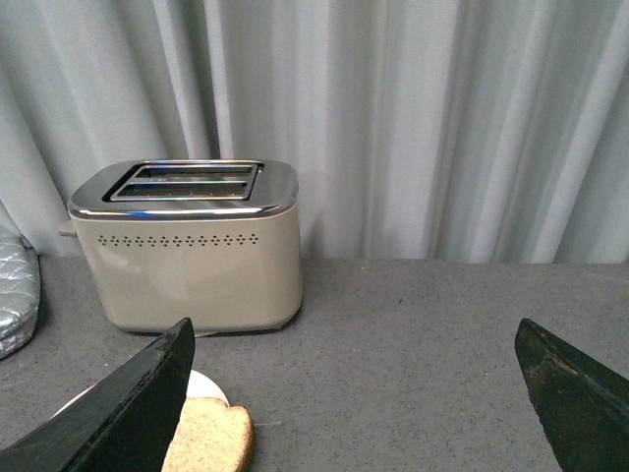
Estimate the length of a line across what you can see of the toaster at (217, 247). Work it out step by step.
Physical size ≈ 23.7 cm
Edge pixels: (82, 247), (299, 247)
Apparent size = 299 - 82 = 217 px
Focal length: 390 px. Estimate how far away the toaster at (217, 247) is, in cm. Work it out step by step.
Distance from the camera = focal length × physical size / apparent size = 390 × 23.7 / 217 = 42.6 cm
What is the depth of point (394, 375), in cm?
43.8
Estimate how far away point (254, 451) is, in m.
0.363
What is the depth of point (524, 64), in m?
0.489
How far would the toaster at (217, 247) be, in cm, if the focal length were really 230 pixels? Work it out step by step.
Distance from the camera = focal length × physical size / apparent size = 230 × 23.7 / 217 = 25.1 cm
